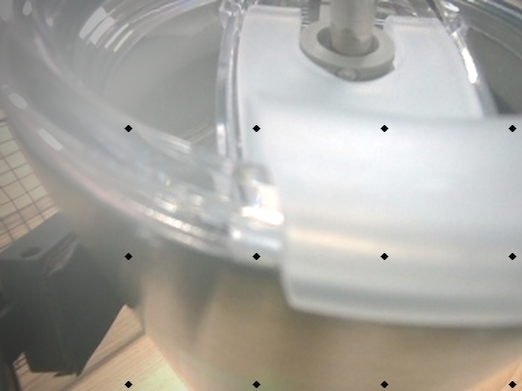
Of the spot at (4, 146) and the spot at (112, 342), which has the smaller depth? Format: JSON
{"value": "spot at (112, 342)"}

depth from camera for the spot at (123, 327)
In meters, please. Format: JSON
{"value_m": 0.242}

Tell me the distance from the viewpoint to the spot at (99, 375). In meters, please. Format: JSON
{"value_m": 0.222}

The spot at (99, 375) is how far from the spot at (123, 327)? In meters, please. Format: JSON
{"value_m": 0.030}

